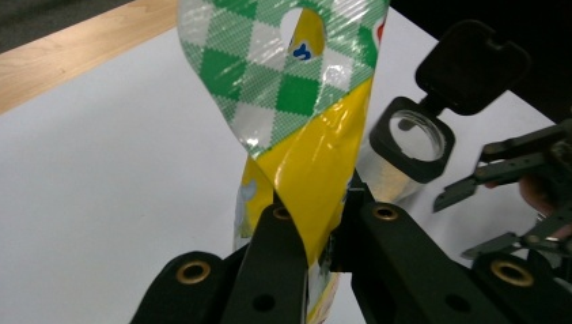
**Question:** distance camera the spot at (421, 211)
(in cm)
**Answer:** 33.8 cm

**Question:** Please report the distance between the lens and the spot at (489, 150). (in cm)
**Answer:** 24.8 cm

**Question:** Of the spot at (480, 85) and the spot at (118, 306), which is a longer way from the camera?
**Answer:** the spot at (480, 85)

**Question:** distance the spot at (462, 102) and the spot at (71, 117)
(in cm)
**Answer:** 38.0 cm

